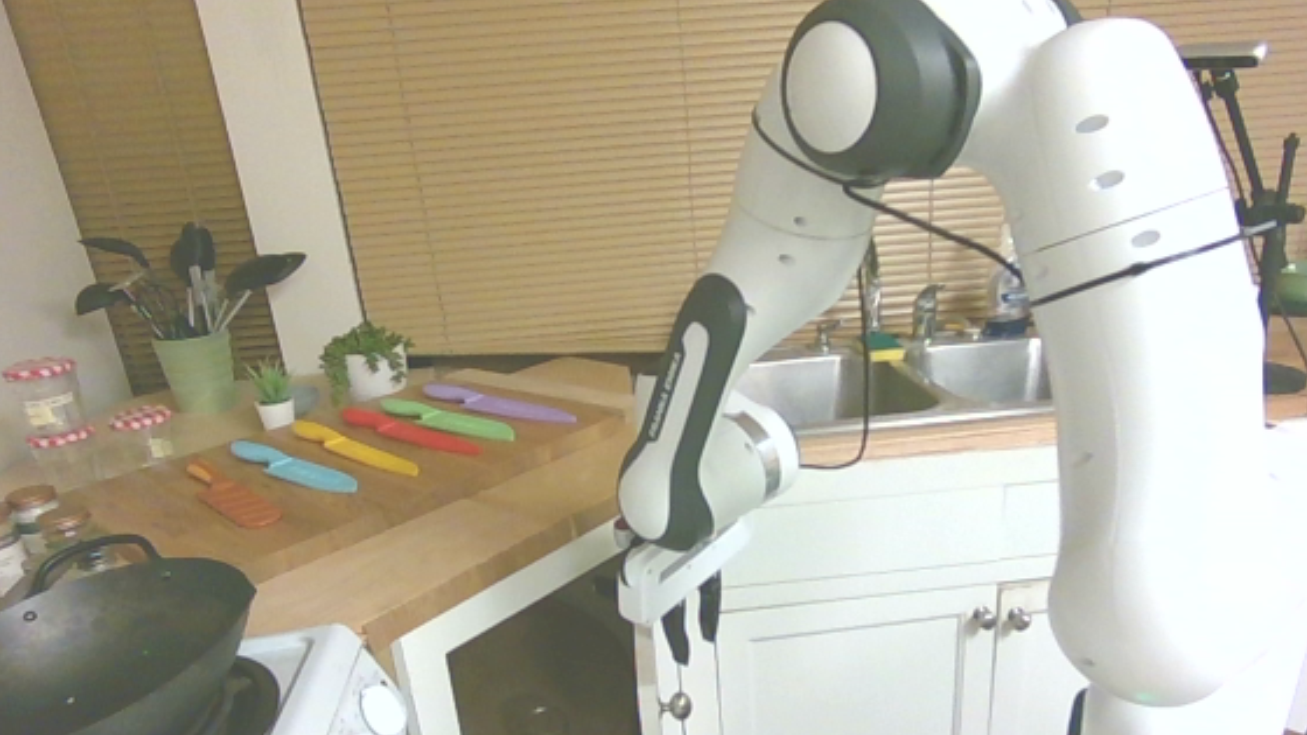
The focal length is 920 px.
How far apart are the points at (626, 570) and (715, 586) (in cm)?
15.7
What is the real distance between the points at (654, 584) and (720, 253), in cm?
36.6
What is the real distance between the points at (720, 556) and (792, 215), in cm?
45.5
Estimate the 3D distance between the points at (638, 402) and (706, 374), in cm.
18.9
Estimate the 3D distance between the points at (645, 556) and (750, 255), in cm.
35.1
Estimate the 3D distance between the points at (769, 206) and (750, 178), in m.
0.03
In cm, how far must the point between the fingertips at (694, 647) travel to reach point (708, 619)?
3.6
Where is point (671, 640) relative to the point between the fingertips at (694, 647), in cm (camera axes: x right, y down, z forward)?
-2.7, -1.5, -3.8
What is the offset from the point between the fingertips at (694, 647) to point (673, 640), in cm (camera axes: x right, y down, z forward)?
-2.4, -1.5, -4.1
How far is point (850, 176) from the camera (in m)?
0.64
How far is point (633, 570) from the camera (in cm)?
91.7
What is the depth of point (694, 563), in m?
0.98
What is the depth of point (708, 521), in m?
0.79
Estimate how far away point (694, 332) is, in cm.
71.2
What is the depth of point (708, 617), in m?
1.06
